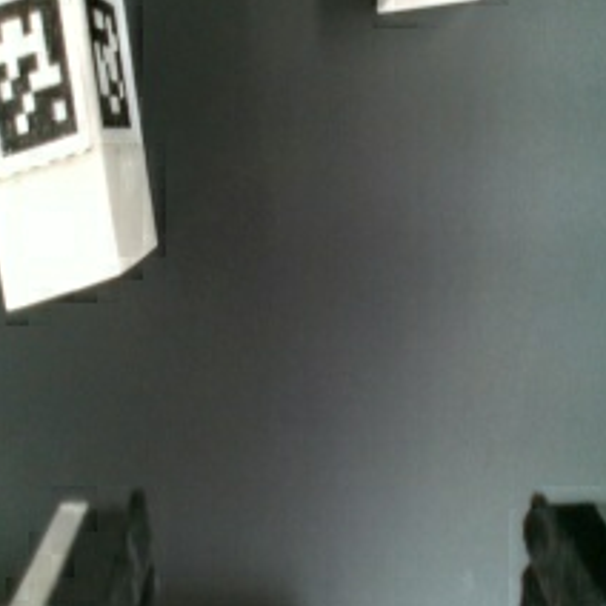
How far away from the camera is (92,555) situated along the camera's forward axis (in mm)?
72

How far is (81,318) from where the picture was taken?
14.8cm

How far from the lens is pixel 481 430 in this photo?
5.99 inches

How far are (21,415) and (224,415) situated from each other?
6.7cm

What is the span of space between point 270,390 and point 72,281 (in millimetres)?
62

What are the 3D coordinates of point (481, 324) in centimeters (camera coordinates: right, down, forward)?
(5.9, 0.4, 14.8)

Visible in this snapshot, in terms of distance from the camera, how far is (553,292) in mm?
147

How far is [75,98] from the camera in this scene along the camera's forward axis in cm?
11.1

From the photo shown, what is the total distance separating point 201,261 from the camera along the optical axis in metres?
0.146

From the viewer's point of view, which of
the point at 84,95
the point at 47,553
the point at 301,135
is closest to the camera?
the point at 47,553

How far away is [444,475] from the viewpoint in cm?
15.4

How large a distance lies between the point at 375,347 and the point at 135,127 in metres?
0.084

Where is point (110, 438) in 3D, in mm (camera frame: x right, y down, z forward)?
(-64, 26, 152)

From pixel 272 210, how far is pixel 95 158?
52 mm

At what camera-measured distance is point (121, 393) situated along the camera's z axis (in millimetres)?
151

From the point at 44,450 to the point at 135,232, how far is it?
6.0 cm

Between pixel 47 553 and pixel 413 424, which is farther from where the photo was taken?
pixel 413 424

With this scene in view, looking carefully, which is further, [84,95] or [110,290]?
[110,290]

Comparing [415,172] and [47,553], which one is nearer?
[47,553]

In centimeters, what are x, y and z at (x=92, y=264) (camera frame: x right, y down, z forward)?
(-5.3, -0.6, 11.5)

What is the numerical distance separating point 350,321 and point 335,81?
1.70 inches

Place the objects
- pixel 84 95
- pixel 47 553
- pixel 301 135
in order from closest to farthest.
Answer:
pixel 47 553 → pixel 84 95 → pixel 301 135

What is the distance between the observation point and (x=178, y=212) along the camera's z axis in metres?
0.144
